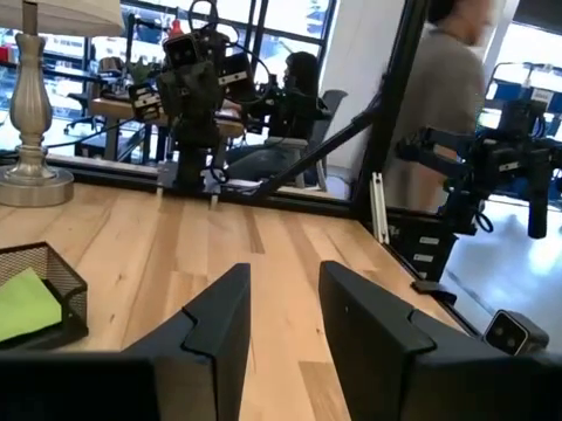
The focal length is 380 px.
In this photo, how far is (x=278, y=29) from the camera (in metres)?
3.84

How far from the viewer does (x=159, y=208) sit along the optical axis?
0.66m

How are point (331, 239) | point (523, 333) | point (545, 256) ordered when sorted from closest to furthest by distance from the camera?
point (523, 333) < point (331, 239) < point (545, 256)

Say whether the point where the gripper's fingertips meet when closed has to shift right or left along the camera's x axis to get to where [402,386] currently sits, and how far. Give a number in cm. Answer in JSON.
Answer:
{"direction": "right", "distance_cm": 1.7}

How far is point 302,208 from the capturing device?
807mm

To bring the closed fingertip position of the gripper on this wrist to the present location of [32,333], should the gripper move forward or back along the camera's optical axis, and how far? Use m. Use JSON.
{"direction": "forward", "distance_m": 0.202}

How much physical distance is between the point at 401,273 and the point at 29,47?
0.66m

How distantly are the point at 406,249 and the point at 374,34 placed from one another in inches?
138.57

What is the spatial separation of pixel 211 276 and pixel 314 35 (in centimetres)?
393.7

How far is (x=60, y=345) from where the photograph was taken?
0.31 meters

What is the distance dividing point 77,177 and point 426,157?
28.81 inches

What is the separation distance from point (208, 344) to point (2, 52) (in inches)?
192.03

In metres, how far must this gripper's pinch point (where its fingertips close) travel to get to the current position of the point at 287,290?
0.39

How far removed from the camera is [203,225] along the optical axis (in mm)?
633

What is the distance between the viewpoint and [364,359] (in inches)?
2.96

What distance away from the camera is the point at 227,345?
0.07m

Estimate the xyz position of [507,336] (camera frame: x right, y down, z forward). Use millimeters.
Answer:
(243, 136, 422)

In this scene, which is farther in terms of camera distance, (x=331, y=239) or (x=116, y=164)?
(x=116, y=164)

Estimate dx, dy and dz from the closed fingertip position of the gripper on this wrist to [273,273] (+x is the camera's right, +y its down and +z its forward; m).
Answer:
(-0.013, 0.066, 0.413)

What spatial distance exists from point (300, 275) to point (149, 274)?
20.6 cm

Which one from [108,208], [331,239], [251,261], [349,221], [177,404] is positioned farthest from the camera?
[349,221]

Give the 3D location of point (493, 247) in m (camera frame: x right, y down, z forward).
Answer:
(2.166, 0.380, 4.023)

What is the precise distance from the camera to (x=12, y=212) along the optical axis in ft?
1.72

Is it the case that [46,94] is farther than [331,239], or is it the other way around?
[331,239]

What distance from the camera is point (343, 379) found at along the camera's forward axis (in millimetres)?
88

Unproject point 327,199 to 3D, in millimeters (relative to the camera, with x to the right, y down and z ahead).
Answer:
(101, -25, 860)

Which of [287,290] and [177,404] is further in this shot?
[287,290]
